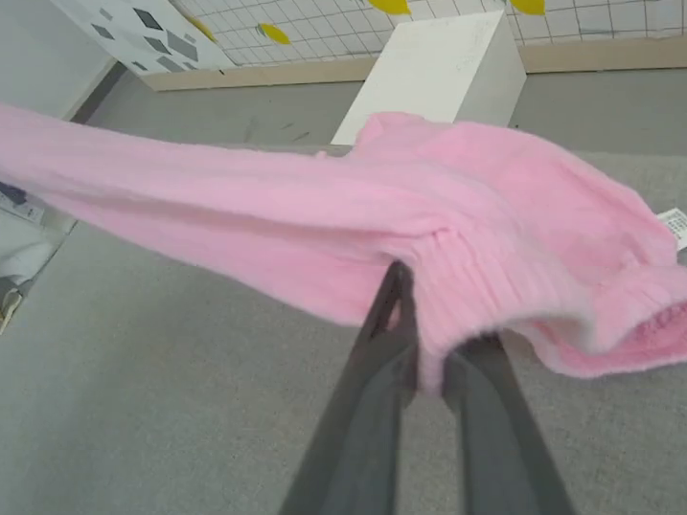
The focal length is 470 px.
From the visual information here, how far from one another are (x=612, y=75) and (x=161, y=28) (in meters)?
1.10

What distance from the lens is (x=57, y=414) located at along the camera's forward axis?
0.45 meters

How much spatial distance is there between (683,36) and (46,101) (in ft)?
6.49

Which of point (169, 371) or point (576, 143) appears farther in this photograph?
point (576, 143)

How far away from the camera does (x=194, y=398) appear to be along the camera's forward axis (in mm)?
355

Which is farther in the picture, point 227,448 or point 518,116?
point 518,116

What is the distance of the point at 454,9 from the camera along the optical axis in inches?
29.97

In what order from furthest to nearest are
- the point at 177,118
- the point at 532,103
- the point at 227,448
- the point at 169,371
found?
the point at 177,118, the point at 532,103, the point at 169,371, the point at 227,448

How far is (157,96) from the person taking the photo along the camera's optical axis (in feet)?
5.50

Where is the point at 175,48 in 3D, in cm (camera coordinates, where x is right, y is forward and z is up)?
(-45.0, 132.2, 56.9)

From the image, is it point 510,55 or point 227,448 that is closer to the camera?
point 227,448

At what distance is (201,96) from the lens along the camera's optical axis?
1.49m

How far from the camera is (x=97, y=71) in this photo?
1899mm

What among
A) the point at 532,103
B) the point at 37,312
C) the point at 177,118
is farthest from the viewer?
the point at 177,118

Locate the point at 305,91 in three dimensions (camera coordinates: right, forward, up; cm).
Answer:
(-9.2, 117.6, 41.2)

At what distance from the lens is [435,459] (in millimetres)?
239

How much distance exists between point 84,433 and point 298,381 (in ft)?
0.68

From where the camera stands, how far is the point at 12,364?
553 millimetres

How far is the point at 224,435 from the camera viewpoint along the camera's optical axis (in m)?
0.32

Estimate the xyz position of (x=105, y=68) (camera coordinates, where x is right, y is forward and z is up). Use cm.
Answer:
(-90.7, 191.3, 73.2)

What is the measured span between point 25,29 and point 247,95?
96.3 cm

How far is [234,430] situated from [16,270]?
147.1 cm

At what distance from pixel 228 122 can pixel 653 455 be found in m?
1.29
